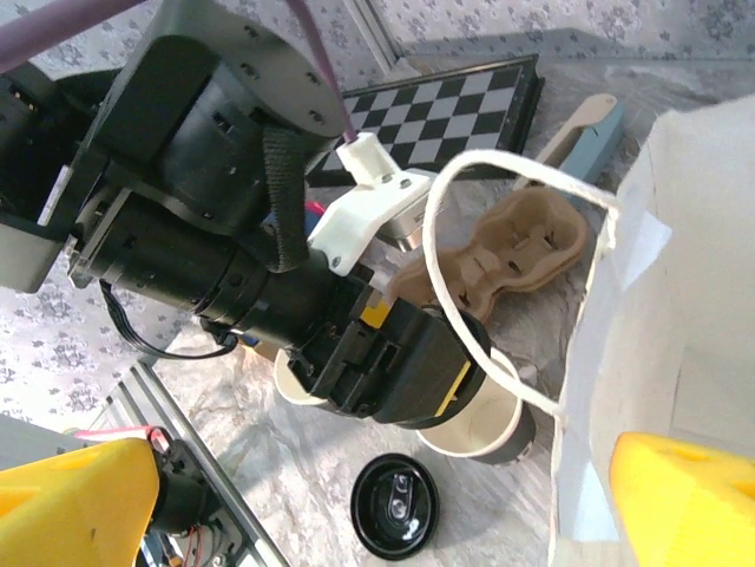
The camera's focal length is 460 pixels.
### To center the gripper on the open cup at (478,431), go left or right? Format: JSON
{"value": "right"}

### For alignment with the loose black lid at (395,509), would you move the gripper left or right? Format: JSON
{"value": "right"}

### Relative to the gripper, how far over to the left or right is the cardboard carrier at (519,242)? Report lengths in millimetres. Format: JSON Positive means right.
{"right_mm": 155}

